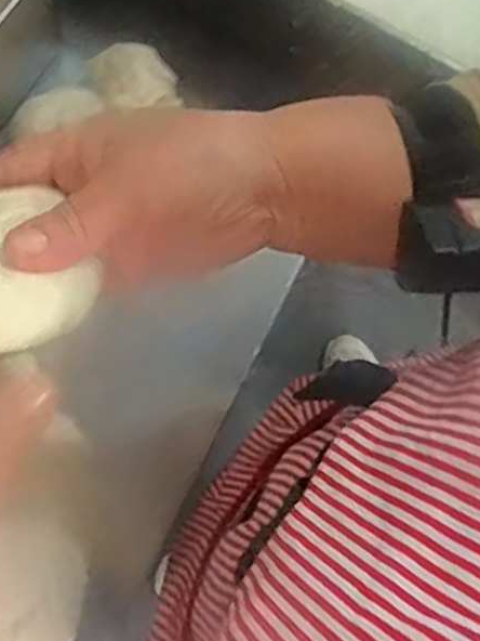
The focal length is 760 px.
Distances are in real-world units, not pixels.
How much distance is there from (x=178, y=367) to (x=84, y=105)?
15.16 inches

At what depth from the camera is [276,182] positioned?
0.292 metres

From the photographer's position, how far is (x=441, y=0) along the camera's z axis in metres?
0.510

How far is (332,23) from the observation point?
48.8cm

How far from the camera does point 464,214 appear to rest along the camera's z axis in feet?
0.908

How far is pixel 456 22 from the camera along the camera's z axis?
508mm

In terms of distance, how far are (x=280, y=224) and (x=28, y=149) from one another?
109 millimetres

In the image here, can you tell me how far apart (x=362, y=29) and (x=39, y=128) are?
229 mm

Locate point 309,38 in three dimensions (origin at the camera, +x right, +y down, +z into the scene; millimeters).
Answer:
(48, -197, 512)

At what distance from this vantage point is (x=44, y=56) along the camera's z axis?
1.845ft

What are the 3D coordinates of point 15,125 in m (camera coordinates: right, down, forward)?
(-0.159, -0.138, 0.514)

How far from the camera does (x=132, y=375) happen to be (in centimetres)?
83.4

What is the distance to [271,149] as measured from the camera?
0.289 meters

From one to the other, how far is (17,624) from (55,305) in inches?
9.53

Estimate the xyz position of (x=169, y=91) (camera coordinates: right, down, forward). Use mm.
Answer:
(-52, -167, 532)

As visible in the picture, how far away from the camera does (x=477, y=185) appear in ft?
0.967
